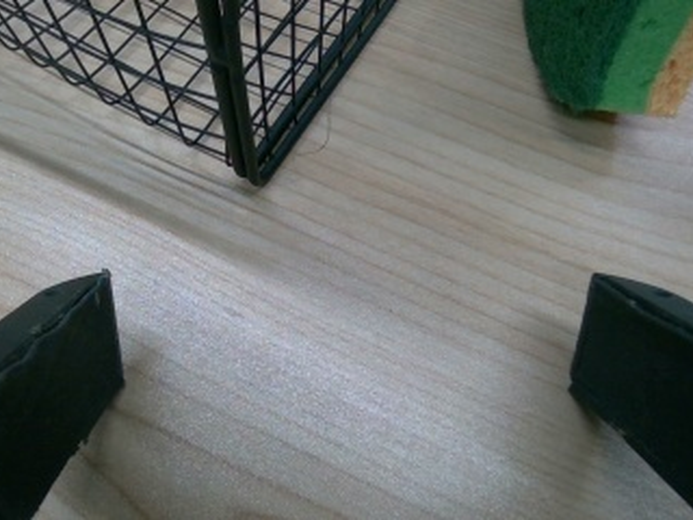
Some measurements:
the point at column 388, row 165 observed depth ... 12 centimetres
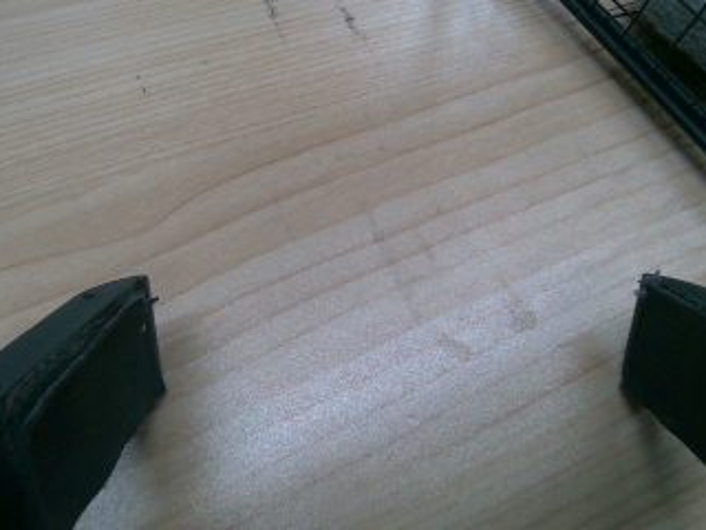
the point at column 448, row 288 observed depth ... 11 centimetres
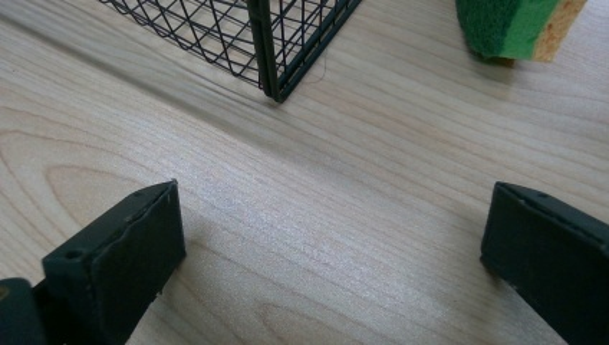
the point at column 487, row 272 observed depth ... 9 centimetres
